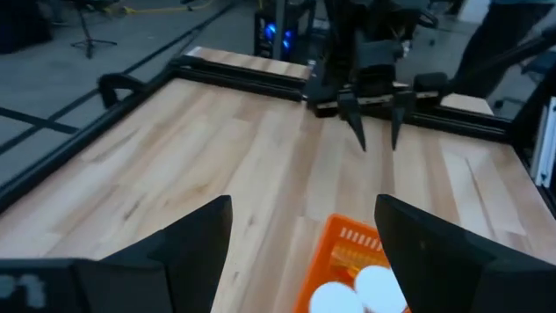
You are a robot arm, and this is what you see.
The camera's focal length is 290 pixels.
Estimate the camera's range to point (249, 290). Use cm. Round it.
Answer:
Point (249, 290) sits about 31 cm away.
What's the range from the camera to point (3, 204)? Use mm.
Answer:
The camera is 369 mm from point (3, 204).
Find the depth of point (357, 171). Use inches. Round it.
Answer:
18 in, roughly.
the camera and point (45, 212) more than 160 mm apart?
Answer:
yep
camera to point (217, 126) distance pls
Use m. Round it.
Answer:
Its depth is about 0.54 m.
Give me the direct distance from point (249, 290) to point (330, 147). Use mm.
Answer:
My estimate is 287 mm.
